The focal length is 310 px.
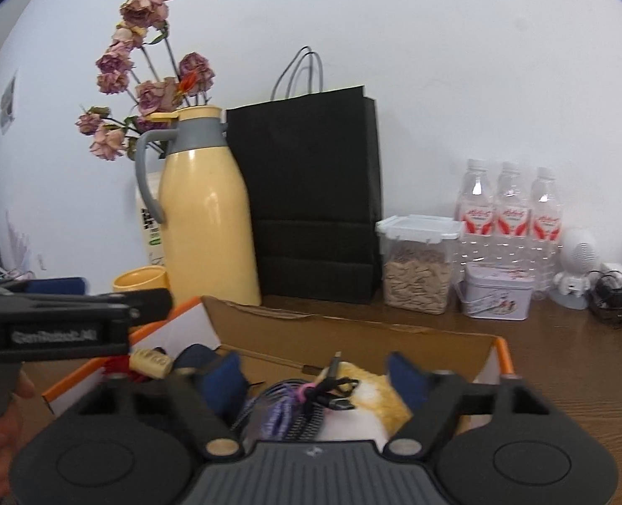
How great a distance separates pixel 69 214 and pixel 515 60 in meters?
1.41

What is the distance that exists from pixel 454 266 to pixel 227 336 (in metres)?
0.34

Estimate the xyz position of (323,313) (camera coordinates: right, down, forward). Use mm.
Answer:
(19, 91, 464)

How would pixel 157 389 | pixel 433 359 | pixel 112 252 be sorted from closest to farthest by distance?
pixel 157 389 → pixel 433 359 → pixel 112 252

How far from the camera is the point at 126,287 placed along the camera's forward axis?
389 mm

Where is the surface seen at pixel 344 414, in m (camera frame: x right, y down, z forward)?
(0.020, 0.096, 0.166)

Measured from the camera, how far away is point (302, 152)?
0.46 metres

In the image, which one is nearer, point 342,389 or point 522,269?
point 342,389

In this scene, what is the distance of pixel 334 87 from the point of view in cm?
51.4

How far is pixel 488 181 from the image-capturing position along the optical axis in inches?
17.55

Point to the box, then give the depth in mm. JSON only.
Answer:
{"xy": [503, 349], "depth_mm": 206}

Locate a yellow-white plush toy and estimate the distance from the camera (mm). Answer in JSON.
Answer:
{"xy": [369, 395], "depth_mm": 187}

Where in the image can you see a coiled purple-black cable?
(294, 405)

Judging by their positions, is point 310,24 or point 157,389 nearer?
point 157,389

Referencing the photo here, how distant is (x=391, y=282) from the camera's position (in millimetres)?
444

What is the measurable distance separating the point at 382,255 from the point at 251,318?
0.697 feet

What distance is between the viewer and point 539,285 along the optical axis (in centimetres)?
42.1

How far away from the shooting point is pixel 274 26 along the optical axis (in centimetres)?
51.0

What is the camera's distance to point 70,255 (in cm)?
100.1

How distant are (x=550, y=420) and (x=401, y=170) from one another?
0.51m
